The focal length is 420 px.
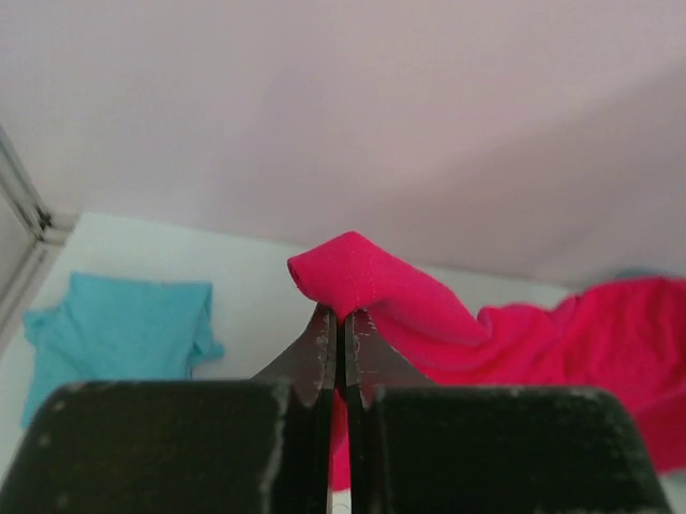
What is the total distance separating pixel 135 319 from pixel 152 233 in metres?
0.18

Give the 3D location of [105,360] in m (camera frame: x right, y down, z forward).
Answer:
(-0.304, 0.134, 0.524)

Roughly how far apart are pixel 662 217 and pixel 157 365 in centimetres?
77.9

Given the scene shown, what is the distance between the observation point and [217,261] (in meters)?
0.68

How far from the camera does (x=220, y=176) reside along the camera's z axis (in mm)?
605

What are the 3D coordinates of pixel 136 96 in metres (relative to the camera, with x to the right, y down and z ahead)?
(-0.253, -0.192, 0.504)

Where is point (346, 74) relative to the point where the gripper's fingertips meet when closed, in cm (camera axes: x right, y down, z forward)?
(0.3, -22.2, 32.3)

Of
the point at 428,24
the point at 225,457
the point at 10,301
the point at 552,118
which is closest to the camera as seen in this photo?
the point at 225,457

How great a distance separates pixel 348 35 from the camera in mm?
437

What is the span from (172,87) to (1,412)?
0.44 m

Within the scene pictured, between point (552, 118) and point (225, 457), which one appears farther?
point (552, 118)

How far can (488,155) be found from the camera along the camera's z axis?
1.839ft

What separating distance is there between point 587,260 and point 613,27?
0.44 metres

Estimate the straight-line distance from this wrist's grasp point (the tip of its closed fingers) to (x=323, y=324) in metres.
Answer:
0.04

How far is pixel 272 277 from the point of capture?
0.69 m

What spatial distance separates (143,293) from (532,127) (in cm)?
56.3

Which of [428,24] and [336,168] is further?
[336,168]

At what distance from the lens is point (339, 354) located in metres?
0.10

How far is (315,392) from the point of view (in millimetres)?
70

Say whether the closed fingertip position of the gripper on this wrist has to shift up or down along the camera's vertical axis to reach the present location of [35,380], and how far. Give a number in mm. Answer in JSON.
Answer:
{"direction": "down", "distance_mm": 134}

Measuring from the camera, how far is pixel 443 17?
16.54 inches

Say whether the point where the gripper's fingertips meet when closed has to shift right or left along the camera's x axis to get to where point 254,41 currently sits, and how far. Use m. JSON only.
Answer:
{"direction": "left", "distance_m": 0.095}

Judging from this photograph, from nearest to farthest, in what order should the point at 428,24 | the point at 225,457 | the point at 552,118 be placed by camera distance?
the point at 225,457 → the point at 428,24 → the point at 552,118

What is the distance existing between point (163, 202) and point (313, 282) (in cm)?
59.6

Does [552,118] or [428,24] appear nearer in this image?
[428,24]

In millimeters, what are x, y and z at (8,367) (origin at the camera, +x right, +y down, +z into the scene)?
(-429, 144, 525)

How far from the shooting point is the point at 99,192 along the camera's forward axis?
642 mm
